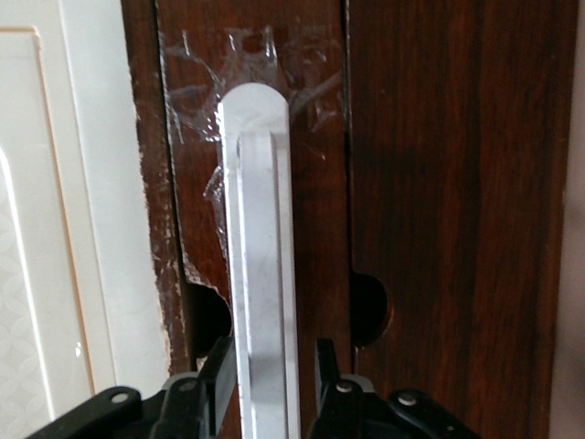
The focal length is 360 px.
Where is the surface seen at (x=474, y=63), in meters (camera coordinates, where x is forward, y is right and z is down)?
(0.165, 0.084, -0.076)

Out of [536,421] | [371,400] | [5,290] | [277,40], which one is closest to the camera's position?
[371,400]

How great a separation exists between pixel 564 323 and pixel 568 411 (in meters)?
0.05

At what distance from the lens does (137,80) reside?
15.0 cm

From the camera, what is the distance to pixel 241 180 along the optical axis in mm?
141

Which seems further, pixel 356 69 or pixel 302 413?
pixel 302 413

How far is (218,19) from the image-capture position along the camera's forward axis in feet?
0.49

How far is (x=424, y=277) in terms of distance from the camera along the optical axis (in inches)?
7.09

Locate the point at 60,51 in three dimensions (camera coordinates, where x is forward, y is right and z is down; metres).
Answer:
(0.155, -0.103, -0.076)

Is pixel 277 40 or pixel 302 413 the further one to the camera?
pixel 302 413

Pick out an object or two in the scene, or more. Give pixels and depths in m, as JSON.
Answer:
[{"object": "bar handle", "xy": [260, 257], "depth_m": 0.143}]

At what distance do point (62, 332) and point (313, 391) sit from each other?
5.17 inches

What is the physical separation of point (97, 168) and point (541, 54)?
217 millimetres

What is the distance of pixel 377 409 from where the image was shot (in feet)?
0.36

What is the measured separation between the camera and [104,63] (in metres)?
0.16

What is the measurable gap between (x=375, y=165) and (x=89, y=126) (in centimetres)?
13.3

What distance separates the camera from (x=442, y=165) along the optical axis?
0.17 metres

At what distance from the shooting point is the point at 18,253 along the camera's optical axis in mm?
170
